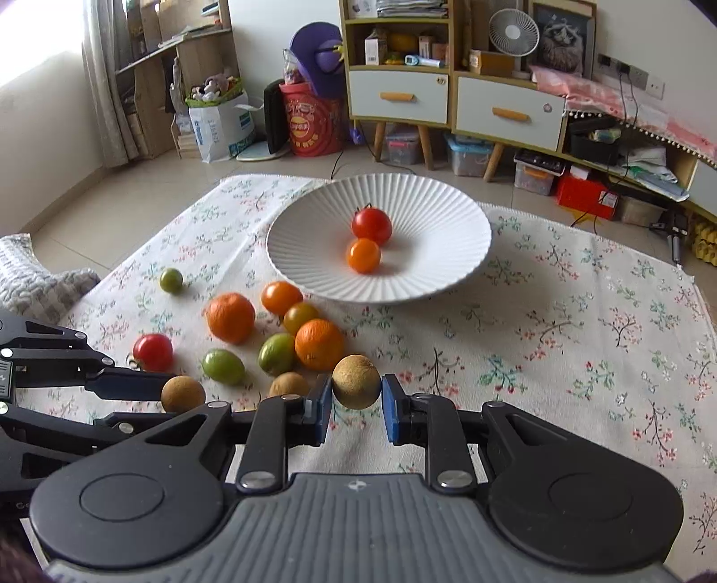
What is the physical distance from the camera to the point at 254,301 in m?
0.312

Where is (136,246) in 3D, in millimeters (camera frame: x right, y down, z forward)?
(-831, -222, 1057)

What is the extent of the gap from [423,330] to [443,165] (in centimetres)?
113.1

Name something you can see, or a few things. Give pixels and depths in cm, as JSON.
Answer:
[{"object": "white plate", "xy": [448, 269], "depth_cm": 26.9}, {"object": "floral tablecloth", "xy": [560, 341], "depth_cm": 24.7}]

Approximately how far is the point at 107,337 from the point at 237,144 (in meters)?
1.484

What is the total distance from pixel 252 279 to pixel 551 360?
294mm

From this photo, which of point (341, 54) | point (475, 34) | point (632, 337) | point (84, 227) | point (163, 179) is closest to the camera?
point (632, 337)

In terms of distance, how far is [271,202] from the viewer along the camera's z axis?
43.9 cm

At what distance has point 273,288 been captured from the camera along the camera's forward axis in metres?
0.284

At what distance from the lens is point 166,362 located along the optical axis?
0.256 meters

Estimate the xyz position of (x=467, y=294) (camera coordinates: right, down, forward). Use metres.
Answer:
(0.103, -0.009, 0.297)

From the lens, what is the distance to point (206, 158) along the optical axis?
1503 mm

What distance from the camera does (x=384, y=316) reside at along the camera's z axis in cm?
28.1

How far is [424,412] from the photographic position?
100 millimetres

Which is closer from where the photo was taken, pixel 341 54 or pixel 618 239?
pixel 618 239

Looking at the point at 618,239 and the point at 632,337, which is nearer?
the point at 632,337

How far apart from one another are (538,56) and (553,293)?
3.807 feet

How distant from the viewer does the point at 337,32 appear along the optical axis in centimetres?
103.6
